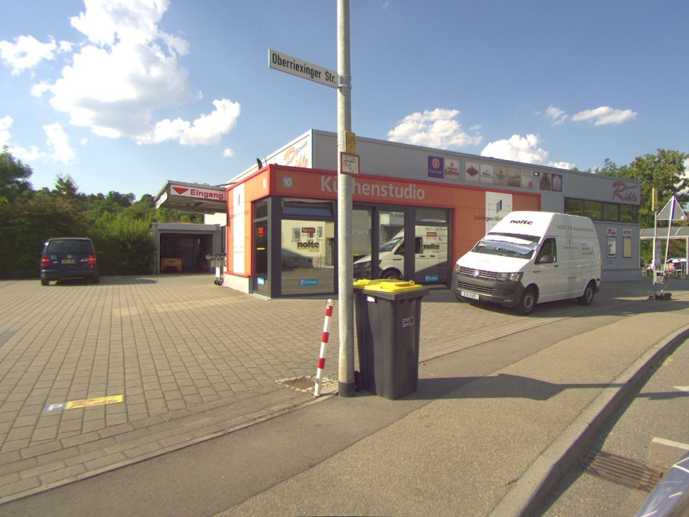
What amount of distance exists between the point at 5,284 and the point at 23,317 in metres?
9.39

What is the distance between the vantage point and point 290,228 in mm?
43230

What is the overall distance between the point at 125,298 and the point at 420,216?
8.23 m

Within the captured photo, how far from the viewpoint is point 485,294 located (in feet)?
31.8

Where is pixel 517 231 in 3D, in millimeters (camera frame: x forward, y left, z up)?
(10687, -4335, 644)

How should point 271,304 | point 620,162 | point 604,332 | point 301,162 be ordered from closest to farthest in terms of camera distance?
point 604,332
point 271,304
point 301,162
point 620,162

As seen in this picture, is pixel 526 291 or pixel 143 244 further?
pixel 143 244

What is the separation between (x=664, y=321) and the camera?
29.6 ft

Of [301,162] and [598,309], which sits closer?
[598,309]

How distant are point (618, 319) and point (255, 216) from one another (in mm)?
8951

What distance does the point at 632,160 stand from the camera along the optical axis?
149 ft

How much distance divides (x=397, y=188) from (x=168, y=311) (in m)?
6.83

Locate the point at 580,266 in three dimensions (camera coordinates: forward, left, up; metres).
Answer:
(11.28, -6.23, -0.20)

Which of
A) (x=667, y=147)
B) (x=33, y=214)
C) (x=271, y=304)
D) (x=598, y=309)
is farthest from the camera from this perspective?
(x=667, y=147)

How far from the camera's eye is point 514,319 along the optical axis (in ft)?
29.0

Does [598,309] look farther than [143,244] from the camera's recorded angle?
No

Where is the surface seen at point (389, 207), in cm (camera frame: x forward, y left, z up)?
(1201, -127, 139)

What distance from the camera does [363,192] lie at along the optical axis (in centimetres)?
1155

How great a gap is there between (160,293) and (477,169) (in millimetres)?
11304

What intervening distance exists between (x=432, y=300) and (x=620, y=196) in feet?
47.0

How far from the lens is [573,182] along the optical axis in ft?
59.4

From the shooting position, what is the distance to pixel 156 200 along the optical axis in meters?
18.1

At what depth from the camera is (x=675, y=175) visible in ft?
148
